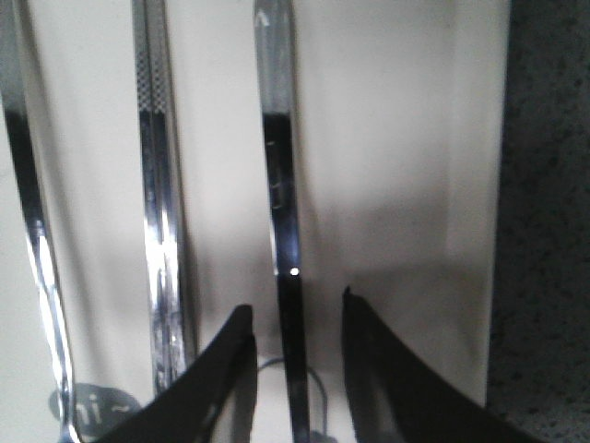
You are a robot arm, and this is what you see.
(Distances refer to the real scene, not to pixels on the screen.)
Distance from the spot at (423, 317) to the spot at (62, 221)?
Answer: 107 mm.
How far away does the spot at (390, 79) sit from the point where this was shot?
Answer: 114 mm.
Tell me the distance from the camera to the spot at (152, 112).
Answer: 124 mm.
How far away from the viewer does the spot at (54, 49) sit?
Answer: 127 mm.
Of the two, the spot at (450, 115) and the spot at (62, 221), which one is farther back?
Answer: The spot at (62, 221).
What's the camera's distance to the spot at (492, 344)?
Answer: 123 mm.
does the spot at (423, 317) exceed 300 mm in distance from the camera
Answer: Nope.
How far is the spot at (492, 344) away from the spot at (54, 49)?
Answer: 144 mm.
